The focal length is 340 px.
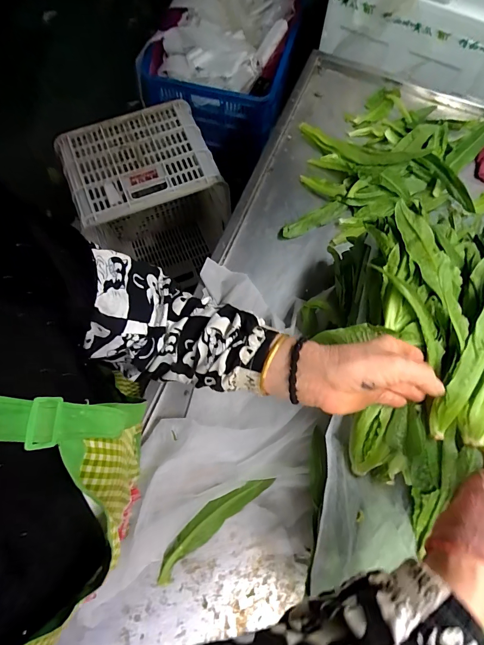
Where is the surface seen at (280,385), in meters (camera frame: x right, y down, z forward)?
(0.037, 0.060, 0.325)

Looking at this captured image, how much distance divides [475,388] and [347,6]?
3.335 ft

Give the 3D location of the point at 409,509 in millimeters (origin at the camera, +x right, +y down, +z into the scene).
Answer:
(194, 217, 394)

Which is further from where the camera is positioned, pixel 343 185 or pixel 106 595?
pixel 343 185

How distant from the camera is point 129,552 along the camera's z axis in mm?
462

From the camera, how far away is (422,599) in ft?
0.742

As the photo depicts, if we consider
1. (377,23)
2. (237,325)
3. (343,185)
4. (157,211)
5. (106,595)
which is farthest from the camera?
(157,211)

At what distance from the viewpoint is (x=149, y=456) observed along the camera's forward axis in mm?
513

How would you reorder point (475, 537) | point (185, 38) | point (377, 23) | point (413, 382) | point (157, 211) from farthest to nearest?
point (157, 211)
point (185, 38)
point (377, 23)
point (413, 382)
point (475, 537)

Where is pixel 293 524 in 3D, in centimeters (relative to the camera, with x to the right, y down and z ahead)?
(7.5, 29.3, 49.4)

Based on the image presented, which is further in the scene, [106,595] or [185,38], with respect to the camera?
[185,38]

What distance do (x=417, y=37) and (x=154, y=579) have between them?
1.281 m

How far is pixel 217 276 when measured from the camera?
1.993 feet

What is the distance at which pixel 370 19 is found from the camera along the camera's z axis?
86.1cm

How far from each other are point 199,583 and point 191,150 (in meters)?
0.975

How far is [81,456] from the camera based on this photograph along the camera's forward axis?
0.243 m

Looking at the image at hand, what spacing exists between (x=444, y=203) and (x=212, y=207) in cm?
92.6

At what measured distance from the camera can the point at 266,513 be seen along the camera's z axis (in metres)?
0.502

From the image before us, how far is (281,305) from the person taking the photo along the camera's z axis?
0.604 metres

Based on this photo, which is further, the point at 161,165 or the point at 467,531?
the point at 161,165

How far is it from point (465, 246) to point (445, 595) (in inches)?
15.04

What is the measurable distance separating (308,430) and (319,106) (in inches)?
25.97

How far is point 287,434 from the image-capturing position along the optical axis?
0.512 metres
